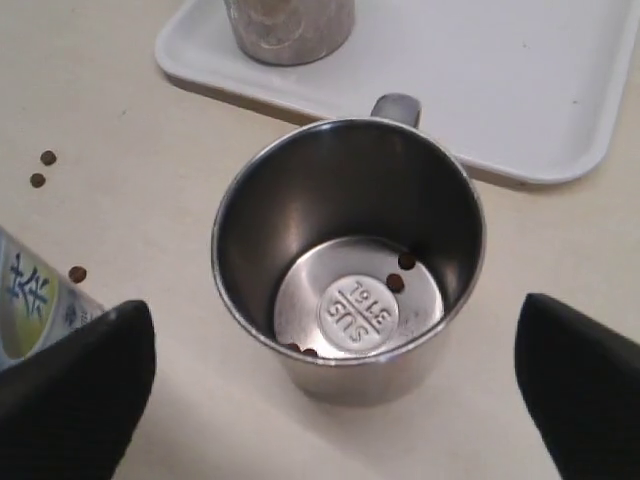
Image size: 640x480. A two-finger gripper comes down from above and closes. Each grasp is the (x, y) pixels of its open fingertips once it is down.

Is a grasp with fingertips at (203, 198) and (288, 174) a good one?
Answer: No

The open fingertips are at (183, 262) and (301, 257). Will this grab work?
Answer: Yes

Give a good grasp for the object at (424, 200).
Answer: [[187, 287], [292, 273]]

